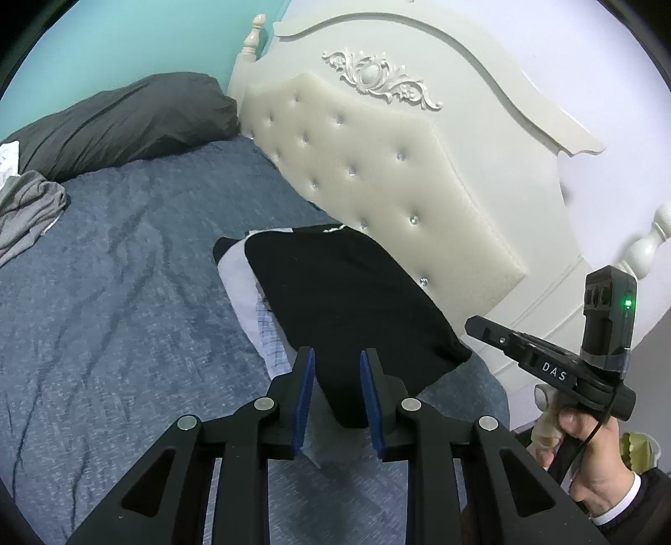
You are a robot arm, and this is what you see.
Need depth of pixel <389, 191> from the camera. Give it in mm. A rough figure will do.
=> 531 mm
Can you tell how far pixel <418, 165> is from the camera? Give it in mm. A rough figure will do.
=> 468 mm
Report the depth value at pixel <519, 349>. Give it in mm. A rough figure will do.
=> 159 mm
